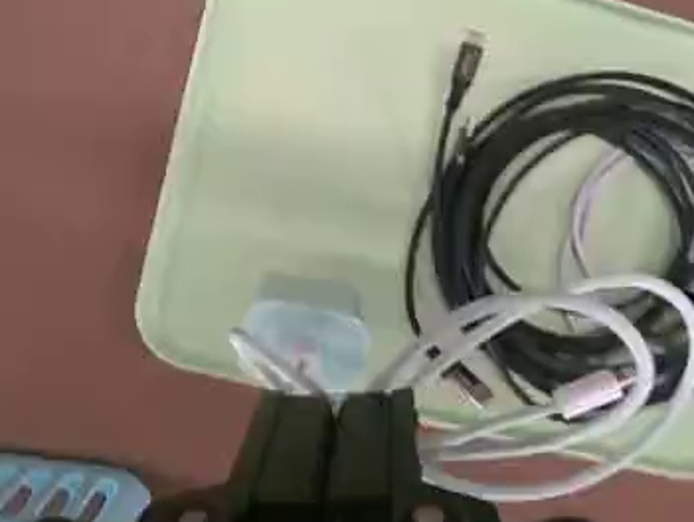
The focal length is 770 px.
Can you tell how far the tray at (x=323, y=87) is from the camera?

43.2 centimeters

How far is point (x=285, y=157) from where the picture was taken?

44.0 centimeters

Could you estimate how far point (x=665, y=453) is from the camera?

48.3 centimeters

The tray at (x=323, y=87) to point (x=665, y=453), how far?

31.1 centimeters

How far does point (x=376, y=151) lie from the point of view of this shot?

44.0 centimeters

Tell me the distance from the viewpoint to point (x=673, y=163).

43.1 centimeters

